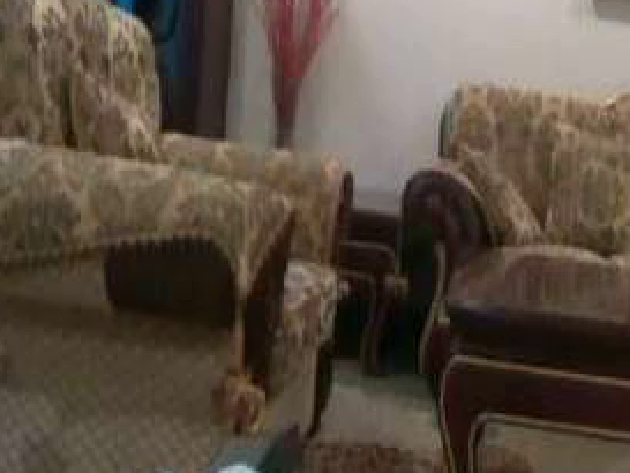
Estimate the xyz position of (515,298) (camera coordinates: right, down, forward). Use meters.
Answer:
(0.483, 0.110, 1.744)

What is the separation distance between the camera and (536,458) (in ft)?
7.79

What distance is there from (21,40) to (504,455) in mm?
1633

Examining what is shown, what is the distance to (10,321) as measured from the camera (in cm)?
169.4

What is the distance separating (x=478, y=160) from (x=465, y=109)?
43.2cm

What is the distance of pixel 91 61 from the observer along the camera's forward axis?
210.0 centimetres

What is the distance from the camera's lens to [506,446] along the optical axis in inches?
96.00

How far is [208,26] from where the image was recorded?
3.59 metres

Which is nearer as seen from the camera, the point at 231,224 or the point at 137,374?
the point at 231,224

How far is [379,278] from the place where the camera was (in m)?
2.91

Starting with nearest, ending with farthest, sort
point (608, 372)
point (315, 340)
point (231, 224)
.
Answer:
point (231, 224) < point (608, 372) < point (315, 340)

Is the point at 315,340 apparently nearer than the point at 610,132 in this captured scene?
Yes

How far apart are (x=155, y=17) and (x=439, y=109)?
1362 millimetres

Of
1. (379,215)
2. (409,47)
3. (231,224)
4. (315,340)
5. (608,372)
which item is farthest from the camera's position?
(409,47)

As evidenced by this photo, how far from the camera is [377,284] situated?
9.562 feet

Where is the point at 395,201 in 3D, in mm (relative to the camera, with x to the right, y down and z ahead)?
(357, -117, 3195)

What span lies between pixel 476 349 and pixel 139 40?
1337mm

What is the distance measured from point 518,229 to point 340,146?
113.7cm

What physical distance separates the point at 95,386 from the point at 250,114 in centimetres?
230.1

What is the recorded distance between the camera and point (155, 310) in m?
1.52

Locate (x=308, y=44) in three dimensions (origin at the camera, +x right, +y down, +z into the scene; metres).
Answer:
(-0.018, -0.705, 3.661)

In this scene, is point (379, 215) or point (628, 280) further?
point (379, 215)

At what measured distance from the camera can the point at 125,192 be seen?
4.931 ft
